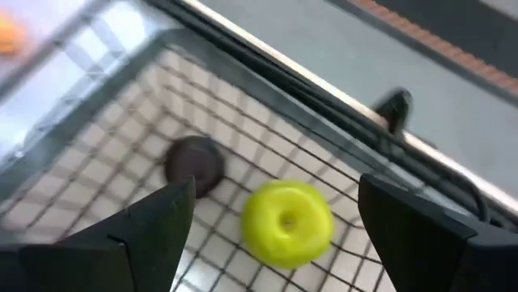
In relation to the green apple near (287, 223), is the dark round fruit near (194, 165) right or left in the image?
Left
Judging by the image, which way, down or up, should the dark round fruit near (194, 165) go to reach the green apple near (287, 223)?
Down
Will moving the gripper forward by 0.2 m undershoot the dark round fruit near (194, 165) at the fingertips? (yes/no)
No
